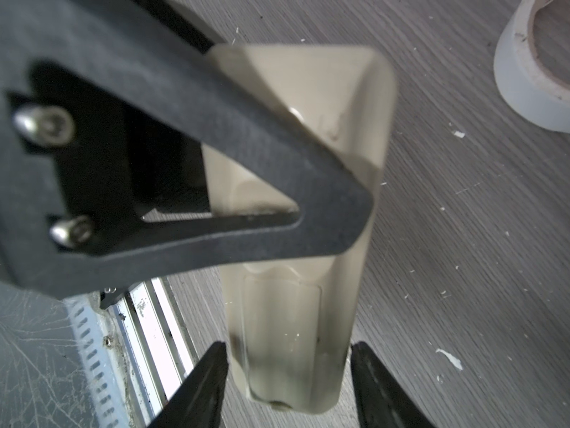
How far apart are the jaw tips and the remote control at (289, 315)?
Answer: 30 millimetres.
